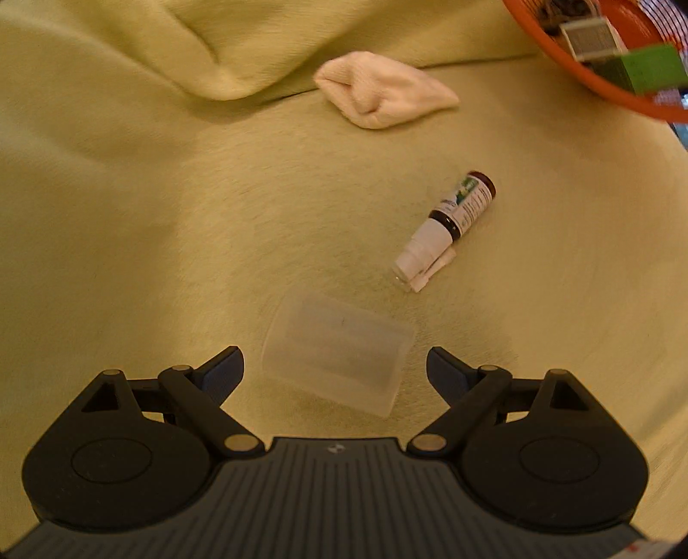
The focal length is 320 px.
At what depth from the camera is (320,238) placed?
0.22 meters

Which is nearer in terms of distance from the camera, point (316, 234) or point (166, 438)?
point (166, 438)

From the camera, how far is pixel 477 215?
0.615 ft

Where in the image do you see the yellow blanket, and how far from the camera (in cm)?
(129, 215), 19.7 cm

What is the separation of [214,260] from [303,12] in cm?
22.1

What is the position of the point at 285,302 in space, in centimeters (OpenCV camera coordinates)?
(-3.7, 1.5, 20.9)

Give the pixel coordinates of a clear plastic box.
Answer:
[340, 354]

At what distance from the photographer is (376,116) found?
0.729ft

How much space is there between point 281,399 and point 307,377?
0.02 m

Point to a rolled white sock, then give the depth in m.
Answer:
(383, 100), 0.214 m

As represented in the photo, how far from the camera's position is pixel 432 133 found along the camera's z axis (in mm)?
229

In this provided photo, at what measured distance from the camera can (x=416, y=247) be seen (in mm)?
184

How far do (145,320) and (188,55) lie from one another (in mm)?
227

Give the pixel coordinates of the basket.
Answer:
(602, 65)

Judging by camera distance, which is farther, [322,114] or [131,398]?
[322,114]

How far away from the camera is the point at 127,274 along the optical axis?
18.9 centimetres

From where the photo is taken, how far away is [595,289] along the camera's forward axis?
163mm

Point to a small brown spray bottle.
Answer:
[452, 224]

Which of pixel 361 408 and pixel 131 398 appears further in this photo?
pixel 361 408

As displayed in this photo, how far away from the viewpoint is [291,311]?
206 mm

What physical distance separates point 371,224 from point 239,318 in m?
0.11

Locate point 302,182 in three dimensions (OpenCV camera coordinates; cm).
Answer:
(-3.0, -7.4, 23.8)
